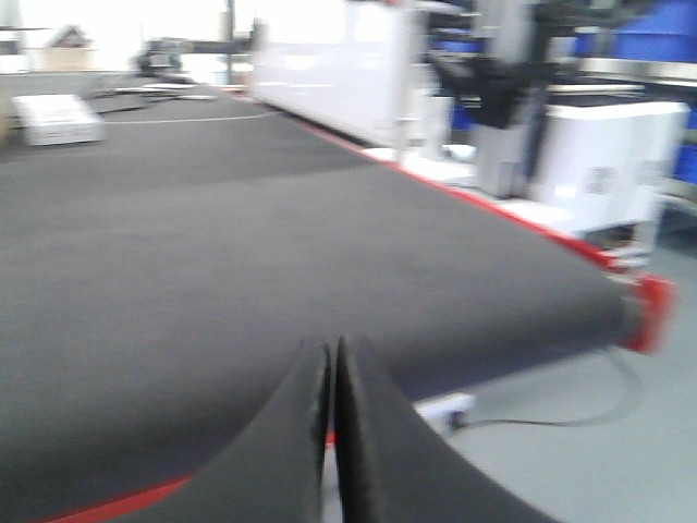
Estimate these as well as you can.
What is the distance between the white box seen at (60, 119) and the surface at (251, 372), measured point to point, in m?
1.053 metres.
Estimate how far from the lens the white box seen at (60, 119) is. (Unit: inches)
49.4 inches.
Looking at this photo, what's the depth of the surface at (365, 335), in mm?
508 millimetres.
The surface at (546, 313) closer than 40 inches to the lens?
Yes.
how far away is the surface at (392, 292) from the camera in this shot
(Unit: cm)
58.3 centimetres.
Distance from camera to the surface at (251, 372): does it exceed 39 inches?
No.
